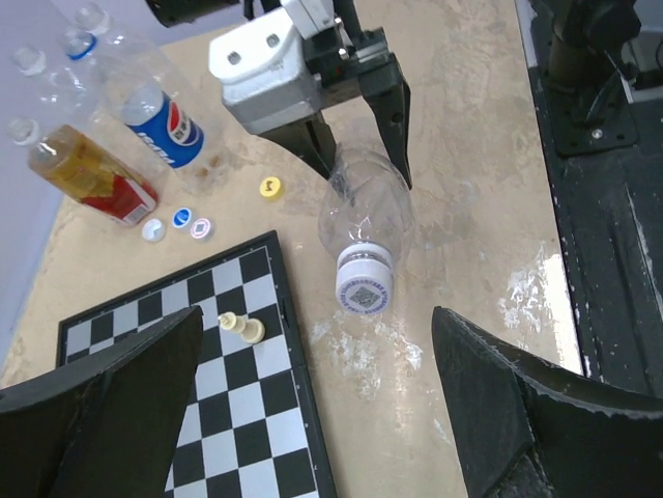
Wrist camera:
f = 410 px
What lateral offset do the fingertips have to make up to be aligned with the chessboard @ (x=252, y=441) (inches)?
2.8 inches to the left to line up with the chessboard @ (x=252, y=441).
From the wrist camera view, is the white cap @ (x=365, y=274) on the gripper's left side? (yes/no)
no
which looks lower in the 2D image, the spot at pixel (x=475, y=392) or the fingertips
The spot at pixel (x=475, y=392) is lower in the 2D image.
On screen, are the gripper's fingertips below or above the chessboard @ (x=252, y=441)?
In the picture, the gripper's fingertips are above the chessboard @ (x=252, y=441).
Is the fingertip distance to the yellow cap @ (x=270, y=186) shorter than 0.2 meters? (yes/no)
no
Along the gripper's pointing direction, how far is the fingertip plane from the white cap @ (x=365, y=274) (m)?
The white cap @ (x=365, y=274): 0.042 meters.
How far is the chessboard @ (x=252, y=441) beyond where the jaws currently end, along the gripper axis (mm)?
39 millimeters or so.
